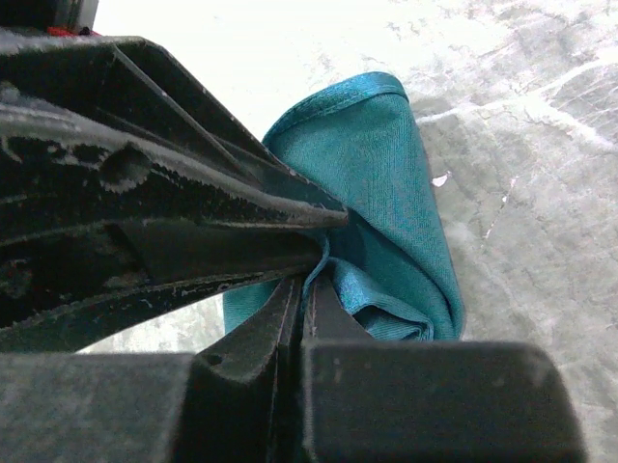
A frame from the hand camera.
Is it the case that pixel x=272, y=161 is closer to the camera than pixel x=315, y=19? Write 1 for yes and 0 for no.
1
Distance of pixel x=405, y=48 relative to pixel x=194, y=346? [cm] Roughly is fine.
16 cm
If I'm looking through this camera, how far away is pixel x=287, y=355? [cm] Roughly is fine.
8 cm
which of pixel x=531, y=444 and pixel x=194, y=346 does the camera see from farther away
Pixel x=194, y=346
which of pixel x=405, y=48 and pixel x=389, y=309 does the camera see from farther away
Pixel x=405, y=48
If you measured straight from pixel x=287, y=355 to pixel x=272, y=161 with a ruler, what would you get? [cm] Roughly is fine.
7 cm
